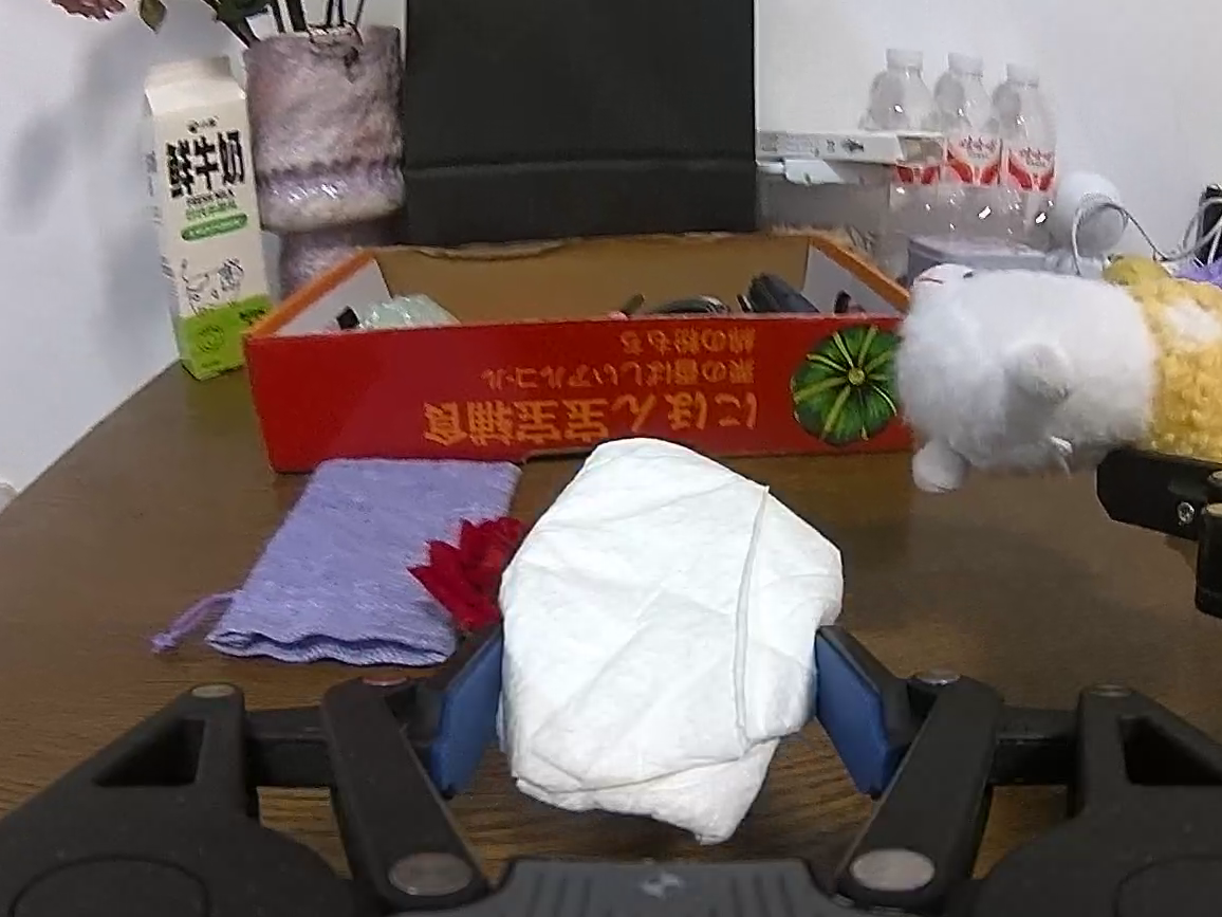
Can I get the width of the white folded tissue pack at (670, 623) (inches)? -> Something like 2.6in.
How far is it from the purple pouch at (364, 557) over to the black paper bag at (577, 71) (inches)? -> approx 15.3in
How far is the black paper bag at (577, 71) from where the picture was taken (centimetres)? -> Its depth is about 51.5cm.
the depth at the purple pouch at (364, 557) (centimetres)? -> 28.7cm.
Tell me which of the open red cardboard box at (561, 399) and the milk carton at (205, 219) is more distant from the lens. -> The milk carton is the more distant one.
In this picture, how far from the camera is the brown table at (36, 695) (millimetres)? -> 207mm.
